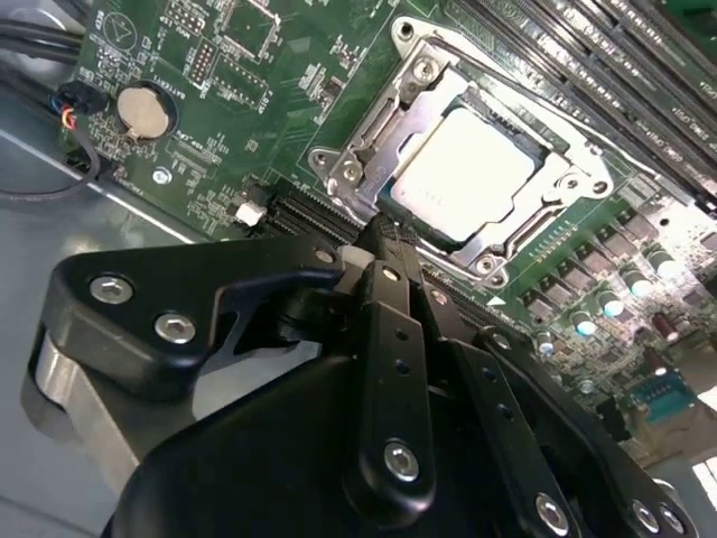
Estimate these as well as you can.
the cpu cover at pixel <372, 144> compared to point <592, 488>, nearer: point <592, 488>
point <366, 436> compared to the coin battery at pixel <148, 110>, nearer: point <366, 436>
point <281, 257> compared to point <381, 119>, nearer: point <281, 257>
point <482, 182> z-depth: 167 mm
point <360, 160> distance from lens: 170 mm
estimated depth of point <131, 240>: 182 mm
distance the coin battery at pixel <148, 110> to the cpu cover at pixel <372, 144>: 86 mm
